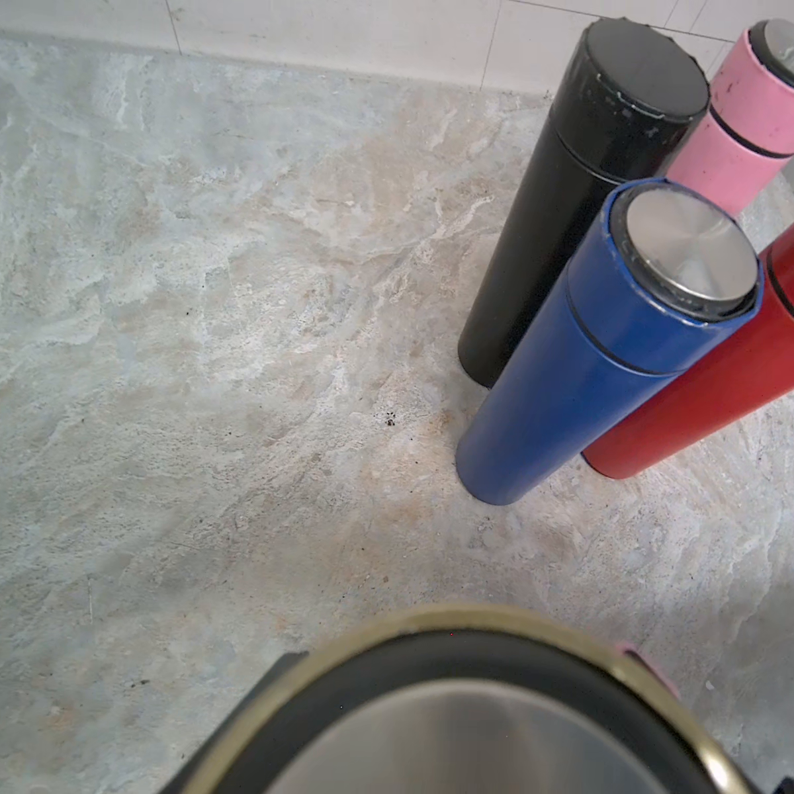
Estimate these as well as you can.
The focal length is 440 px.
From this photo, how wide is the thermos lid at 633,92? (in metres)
0.056
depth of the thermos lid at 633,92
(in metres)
0.178
